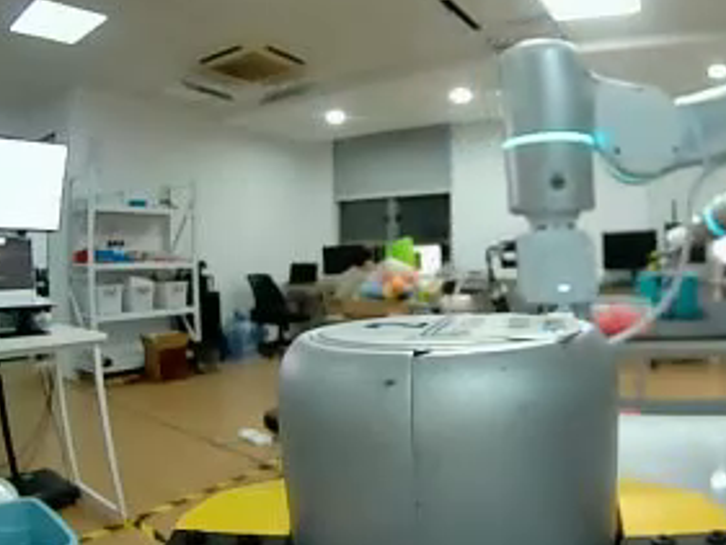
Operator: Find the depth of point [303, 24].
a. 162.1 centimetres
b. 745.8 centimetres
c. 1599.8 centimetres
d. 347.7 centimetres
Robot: d
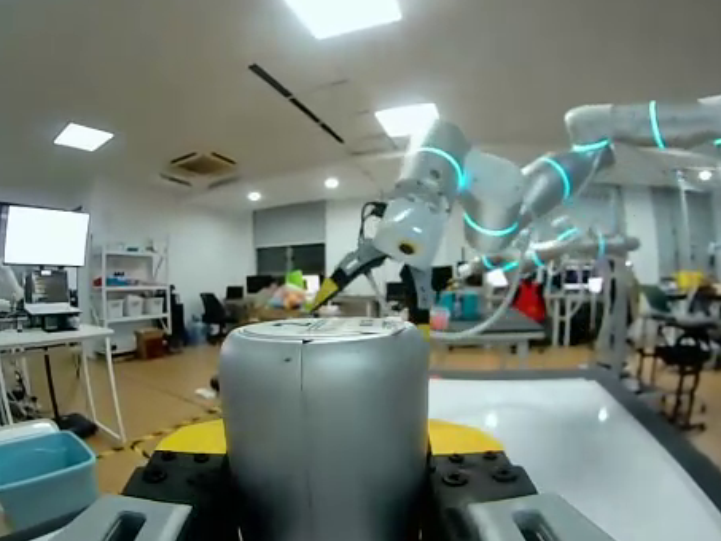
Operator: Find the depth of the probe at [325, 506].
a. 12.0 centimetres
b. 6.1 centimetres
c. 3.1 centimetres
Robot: b
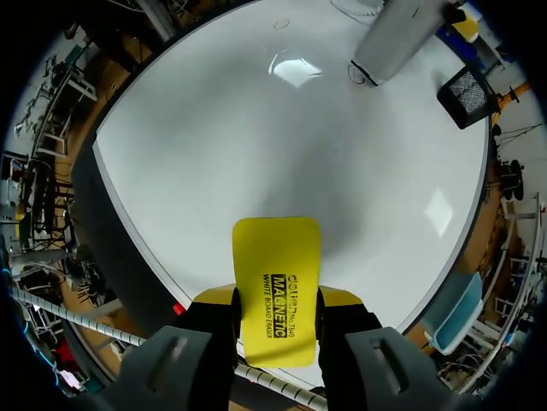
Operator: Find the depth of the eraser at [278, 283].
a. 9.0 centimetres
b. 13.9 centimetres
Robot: a
